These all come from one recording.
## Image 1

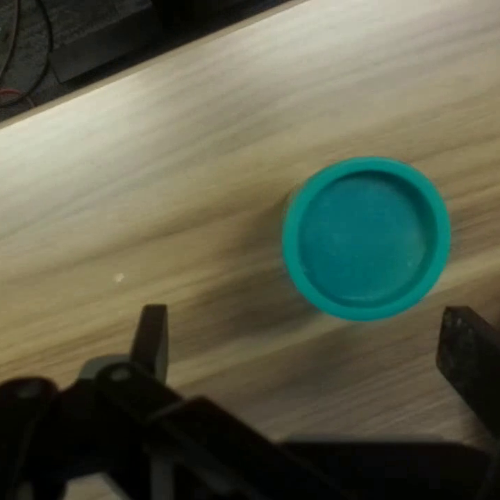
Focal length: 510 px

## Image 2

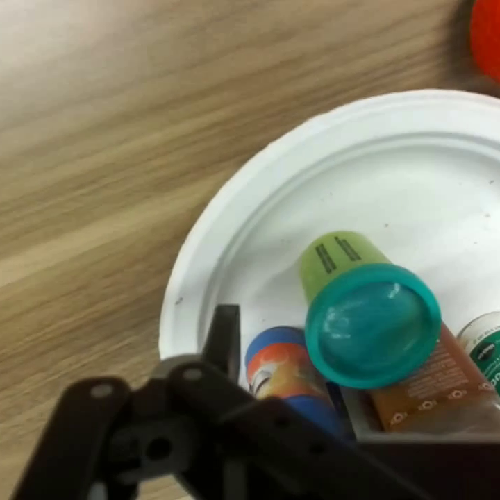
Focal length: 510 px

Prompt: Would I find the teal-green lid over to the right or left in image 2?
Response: right

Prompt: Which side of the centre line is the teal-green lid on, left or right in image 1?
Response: right

